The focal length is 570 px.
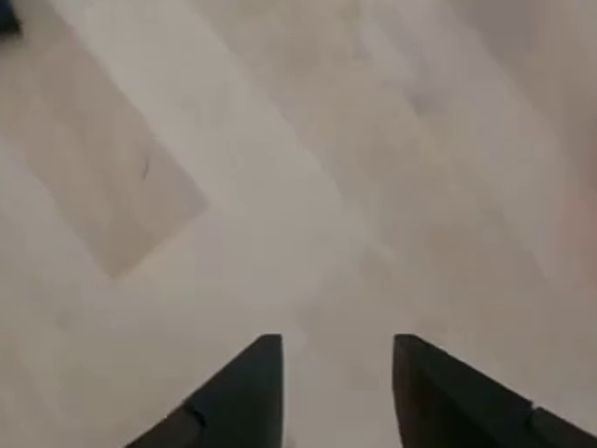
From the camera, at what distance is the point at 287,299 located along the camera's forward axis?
223 mm

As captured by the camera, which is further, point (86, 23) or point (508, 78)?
point (508, 78)

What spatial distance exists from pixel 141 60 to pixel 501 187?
159 millimetres

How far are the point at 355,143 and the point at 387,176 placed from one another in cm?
1.9

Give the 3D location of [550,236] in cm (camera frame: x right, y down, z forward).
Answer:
(10.7, 0.6, 24.5)

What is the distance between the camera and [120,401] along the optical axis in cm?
20.6

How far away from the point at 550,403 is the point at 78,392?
187 millimetres

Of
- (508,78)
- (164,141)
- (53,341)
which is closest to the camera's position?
(53,341)

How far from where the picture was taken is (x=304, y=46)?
0.805ft

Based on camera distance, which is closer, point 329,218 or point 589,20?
point 329,218

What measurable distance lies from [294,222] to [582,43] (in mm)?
158

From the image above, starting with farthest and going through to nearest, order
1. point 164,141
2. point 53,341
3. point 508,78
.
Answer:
point 508,78 → point 164,141 → point 53,341

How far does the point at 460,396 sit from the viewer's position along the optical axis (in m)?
0.075

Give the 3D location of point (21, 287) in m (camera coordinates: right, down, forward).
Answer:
(-0.104, 0.024, 0.209)

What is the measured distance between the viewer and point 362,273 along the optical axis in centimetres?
23.0

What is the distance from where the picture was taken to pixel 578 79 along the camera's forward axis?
0.262 metres

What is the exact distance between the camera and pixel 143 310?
0.701 ft

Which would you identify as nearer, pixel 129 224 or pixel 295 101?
pixel 129 224

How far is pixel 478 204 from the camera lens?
0.243 meters

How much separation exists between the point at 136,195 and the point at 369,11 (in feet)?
0.420

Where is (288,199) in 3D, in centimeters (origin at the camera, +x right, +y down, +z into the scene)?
(-0.4, -1.0, 23.1)

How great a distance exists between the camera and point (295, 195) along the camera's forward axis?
0.760 feet

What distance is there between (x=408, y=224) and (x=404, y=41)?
81 mm
